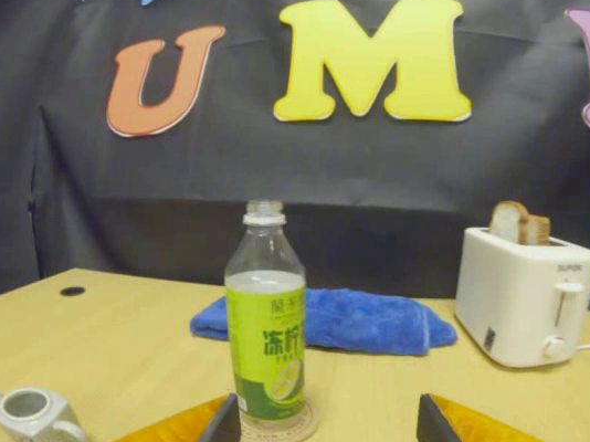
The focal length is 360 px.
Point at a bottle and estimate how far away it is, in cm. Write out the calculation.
Location: (261, 271)
Edge pixels: (228, 315), (303, 315)
Apparent size = 303 - 228 = 75 px
Actual size ≈ 5.6 cm
Depth = focal length * actual size / apparent size = 360 * 5.6 / 75 = 26.9 cm
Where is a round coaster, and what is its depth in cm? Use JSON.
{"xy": [271, 434], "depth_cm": 25.9}
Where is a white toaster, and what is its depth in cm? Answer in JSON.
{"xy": [526, 282], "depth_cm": 34.8}
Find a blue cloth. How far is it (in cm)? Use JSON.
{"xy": [355, 321], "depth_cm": 47.0}
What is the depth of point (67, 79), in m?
0.750
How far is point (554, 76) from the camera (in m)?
0.470
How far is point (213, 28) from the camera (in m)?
0.636
